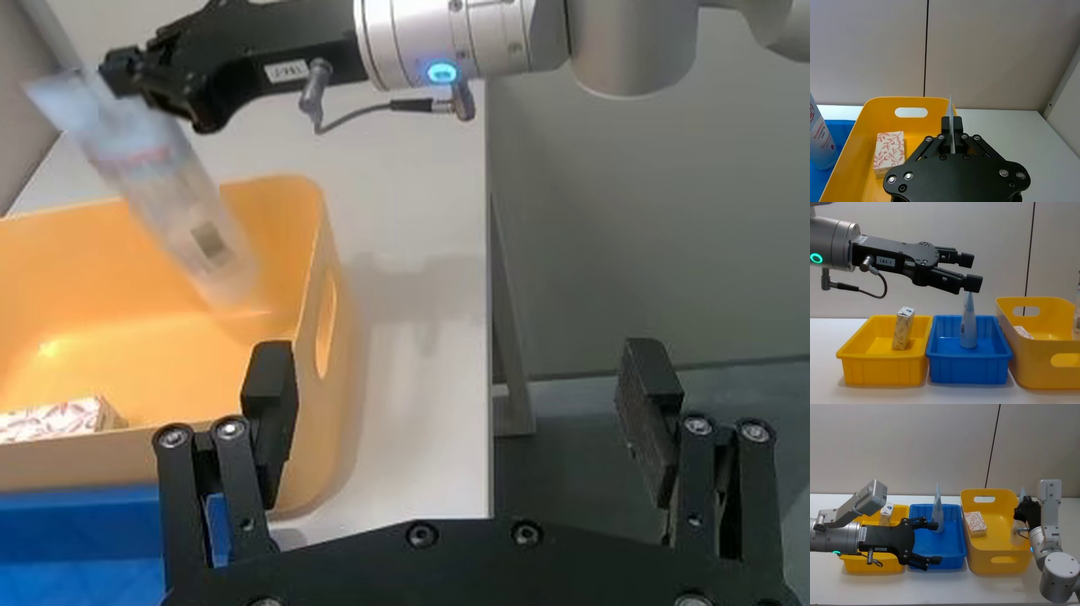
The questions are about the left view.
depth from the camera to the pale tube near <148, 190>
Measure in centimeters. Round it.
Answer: 40cm
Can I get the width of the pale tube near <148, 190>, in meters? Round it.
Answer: 0.05m
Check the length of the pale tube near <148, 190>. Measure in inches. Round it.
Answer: 6in
